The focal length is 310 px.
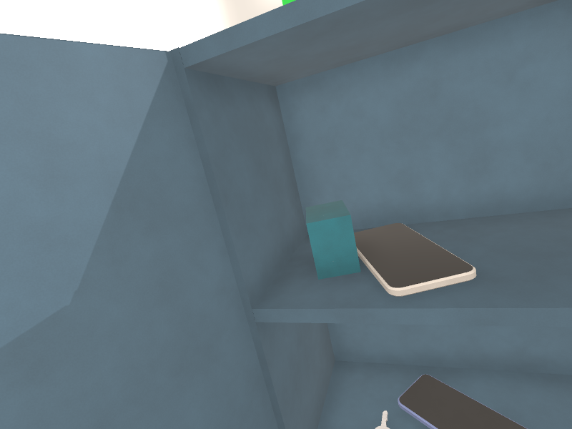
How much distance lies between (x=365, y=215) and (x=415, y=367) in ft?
0.83

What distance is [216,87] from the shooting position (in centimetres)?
28.4

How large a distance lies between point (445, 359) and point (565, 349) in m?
0.14

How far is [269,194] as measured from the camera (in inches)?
14.27

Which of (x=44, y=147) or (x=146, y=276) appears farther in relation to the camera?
(x=146, y=276)

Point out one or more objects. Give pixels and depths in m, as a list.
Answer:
- block (332, 239): 0.311 m
- phone (409, 260): 0.301 m

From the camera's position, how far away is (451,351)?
0.46 metres

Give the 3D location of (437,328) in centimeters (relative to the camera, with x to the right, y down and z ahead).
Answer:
(22.1, 16.7, 45.1)

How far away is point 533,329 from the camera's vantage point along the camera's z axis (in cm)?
40.8

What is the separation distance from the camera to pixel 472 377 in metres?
0.44

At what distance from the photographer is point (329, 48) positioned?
0.941 ft

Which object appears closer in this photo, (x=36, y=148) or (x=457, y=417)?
(x=36, y=148)

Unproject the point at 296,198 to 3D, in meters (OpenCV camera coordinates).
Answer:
(0.015, -0.023, 0.447)

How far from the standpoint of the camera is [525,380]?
0.42 meters

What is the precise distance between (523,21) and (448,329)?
389 mm

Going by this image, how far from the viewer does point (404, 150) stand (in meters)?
0.39

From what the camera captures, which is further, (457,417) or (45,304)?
(457,417)

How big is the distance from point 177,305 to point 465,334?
408 mm
